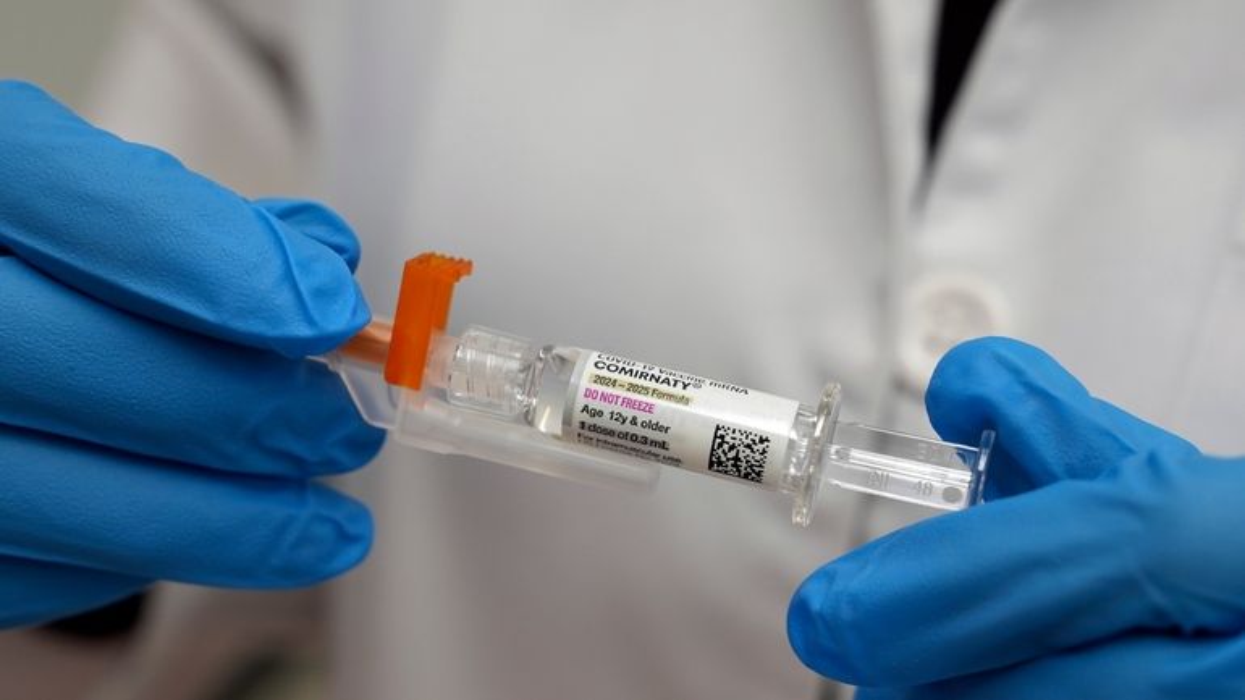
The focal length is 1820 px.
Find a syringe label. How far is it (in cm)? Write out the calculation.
Position in the image: (679, 419)
Endpoints: (571, 395), (786, 443)
Apparent size = √((786 - 571)² + (443 - 395)²) = 220 px
True size ≈ 3.0 cm
Depth = focal length · true size / apparent size = 1820 · 3.0 / 220 = 24.8 cm
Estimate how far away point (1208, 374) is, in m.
0.27
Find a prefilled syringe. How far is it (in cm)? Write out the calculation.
Position in the image: (624, 414)
Endpoints: (333, 356), (979, 487)
Apparent size = √((979 - 333)² + (487 - 356)²) = 659 px
True size ≈ 9.1 cm
Depth = focal length · true size / apparent size = 1820 · 9.1 / 659 = 25.1 cm
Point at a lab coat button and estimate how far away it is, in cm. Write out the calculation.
Position in the image: (945, 322)
Endpoints: (899, 366), (987, 282)
Apparent size = √((987 - 899)² + (366 - 282)²) = 122 px
True size ≈ 1.8 cm
Depth = focal length · true size / apparent size = 1820 · 1.8 / 122 = 26.9 cm
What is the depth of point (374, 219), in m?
0.31
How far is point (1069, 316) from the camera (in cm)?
27.4
